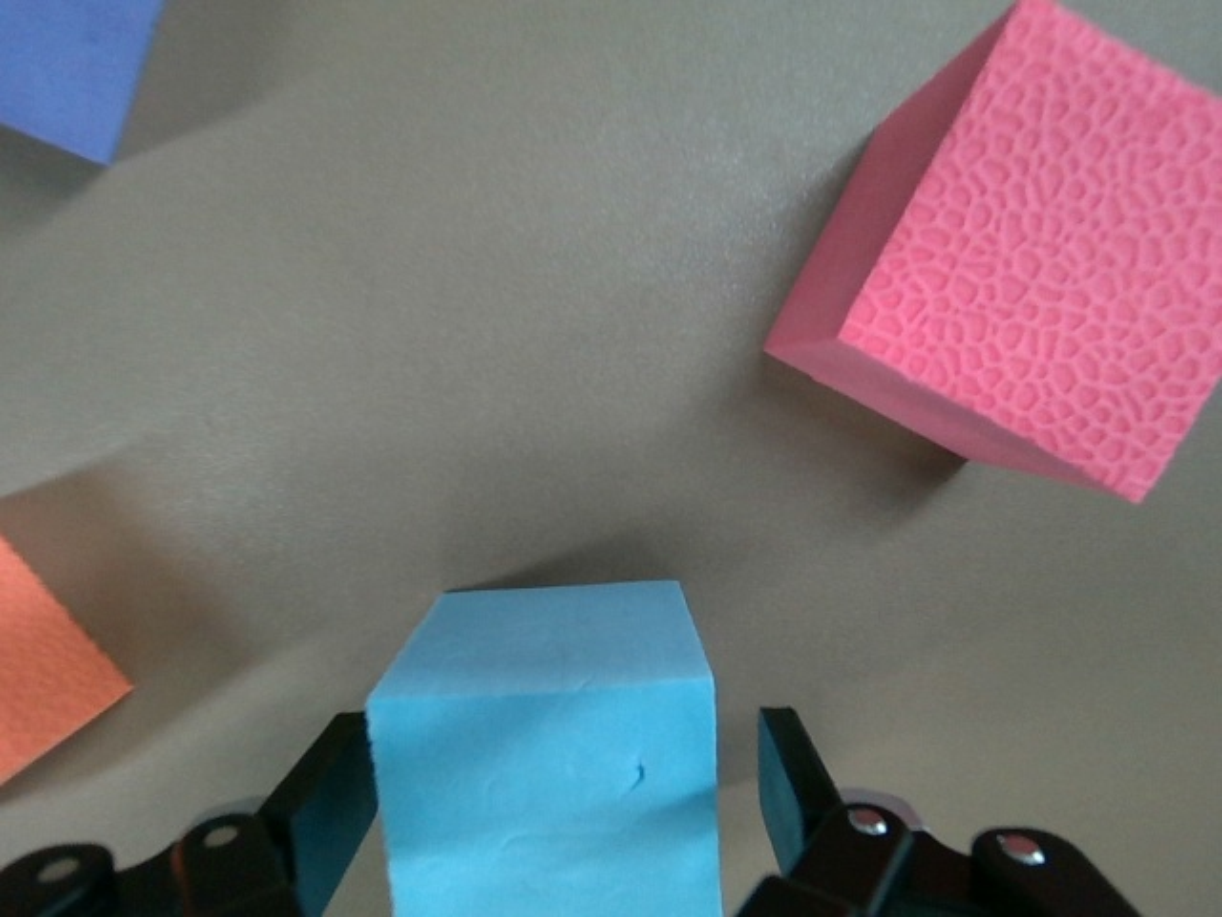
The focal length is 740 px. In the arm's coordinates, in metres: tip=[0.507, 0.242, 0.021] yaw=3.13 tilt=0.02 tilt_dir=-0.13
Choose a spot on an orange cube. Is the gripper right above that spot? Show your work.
Orange cube: pixel (48, 660)
Spot straight below the gripper: (566, 730)
Offset right in the image ~ -0.123 m
Offset up in the image ~ 0.014 m
Image right, in the arm's axes = (cos(yaw), sin(yaw)) = (cos(3.13), sin(3.13)) = (-1.000, 0.012)
Image up, in the arm's axes = (-sin(yaw), cos(yaw)) = (-0.012, -1.000)
Move = offset right * image right + offset up * image up = -0.123 * (-1.000, 0.012) + 0.014 * (-0.012, -1.000) = (0.123, -0.015) m
New position = tip + move = (0.507, 0.242) + (0.123, -0.015) = (0.630, 0.227) m
Distance to move = sqrt(0.123**2 + (-0.015)**2) = 0.124 m
Lined up (within 0.02 m)? 0.124 >= 0.02, so no
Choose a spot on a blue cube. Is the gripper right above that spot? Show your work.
Blue cube: pixel (543, 747)
Spot straight below the gripper: (566, 730)
Offset right in the image ~ -0.002 m
Offset up in the image ~ 0.013 m (measured parallel to the ground, though from here the point appears below the landing spot)
Image right, in the arm's axes = (cos(yaw), sin(yaw)) = (cos(3.13), sin(3.13)) = (-1.000, 0.012)
Image up, in the arm's axes = (-sin(yaw), cos(yaw)) = (-0.012, -1.000)
Move = offset right * image right + offset up * image up = -0.002 * (-1.000, 0.012) + 0.013 * (-0.012, -1.000) = (0.002, -0.013) m
New position = tip + move = (0.507, 0.242) + (0.002, -0.013) = (0.509, 0.229) m
Distance to move = sqrt(0.002**2 + (-0.013)**2) = 0.013 m
Lined up (within 0.02 m)? 0.013 < 0.02, so yes
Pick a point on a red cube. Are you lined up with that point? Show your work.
Red cube: pixel (1012, 249)
Spot straight below the gripper: (566, 730)
Offset right in the image ~ 0.076 m
Offset up in the image ~ 0.098 m
Image right, in the arm's axes = (cos(yaw), sin(yaw)) = (cos(3.13), sin(3.13)) = (-1.000, 0.012)
Image up, in the arm's axes = (-sin(yaw), cos(yaw)) = (-0.012, -1.000)
Move = offset right * image right + offset up * image up = 0.076 * (-1.000, 0.012) + 0.098 * (-0.012, -1.000) = (-0.077, -0.097) m
New position = tip + move = (0.507, 0.242) + (-0.077, -0.097) = (0.430, 0.145) m
Distance to move = sqrt((-0.077)**2 + (-0.097)**2) = 0.124 m
Lined up (within 0.02 m)? 0.124 >= 0.02, so no
